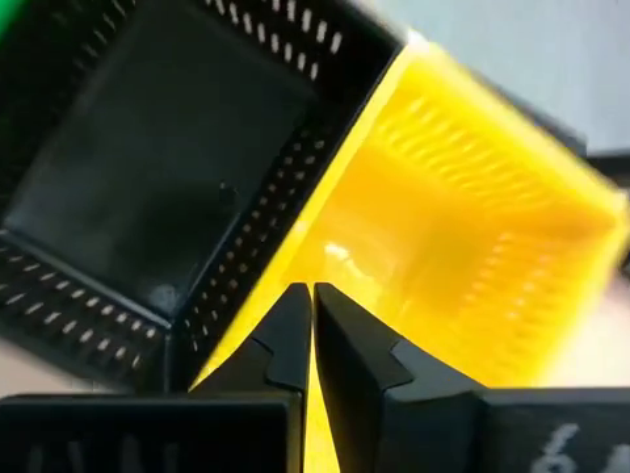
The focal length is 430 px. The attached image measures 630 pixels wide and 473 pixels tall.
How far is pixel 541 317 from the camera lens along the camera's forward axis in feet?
0.657

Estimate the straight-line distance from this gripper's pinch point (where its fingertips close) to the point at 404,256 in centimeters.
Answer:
13.9

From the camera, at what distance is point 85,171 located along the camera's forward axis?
197mm

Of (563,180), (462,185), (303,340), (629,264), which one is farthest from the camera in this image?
(629,264)

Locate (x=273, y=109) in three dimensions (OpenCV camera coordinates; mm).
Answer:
(-21, -64, 215)

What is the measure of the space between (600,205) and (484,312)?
7.1cm

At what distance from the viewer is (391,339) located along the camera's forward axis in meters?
0.077

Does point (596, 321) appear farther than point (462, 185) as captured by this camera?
Yes

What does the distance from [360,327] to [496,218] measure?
0.608 ft

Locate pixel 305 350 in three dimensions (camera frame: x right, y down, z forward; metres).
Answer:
(-0.002, 0.019, 0.071)

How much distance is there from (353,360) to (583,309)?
0.521 ft

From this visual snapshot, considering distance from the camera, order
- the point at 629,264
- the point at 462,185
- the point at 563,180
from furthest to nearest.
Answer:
the point at 629,264 > the point at 462,185 > the point at 563,180

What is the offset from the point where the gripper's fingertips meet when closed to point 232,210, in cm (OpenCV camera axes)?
(-4.3, -3.2, 10.5)

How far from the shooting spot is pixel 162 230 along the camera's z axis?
0.206 metres

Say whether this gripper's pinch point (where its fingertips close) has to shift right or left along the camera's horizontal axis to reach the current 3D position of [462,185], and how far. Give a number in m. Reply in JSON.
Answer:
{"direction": "right", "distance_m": 0.075}

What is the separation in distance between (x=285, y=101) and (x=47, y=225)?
0.131 meters

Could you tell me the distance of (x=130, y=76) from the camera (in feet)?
0.652

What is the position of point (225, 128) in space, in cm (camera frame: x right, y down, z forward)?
(-4.5, -5.4, 21.0)

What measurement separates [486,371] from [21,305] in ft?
0.660

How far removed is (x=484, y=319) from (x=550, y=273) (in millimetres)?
38

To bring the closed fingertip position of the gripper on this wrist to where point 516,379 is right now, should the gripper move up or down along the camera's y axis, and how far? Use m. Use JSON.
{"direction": "down", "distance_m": 0.043}

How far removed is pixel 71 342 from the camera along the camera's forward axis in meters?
0.147

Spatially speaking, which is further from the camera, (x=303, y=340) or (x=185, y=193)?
(x=185, y=193)

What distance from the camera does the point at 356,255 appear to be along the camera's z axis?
235mm

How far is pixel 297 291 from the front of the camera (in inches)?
3.97

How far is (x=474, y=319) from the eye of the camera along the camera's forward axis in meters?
0.228

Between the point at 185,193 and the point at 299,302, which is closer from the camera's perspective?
the point at 299,302
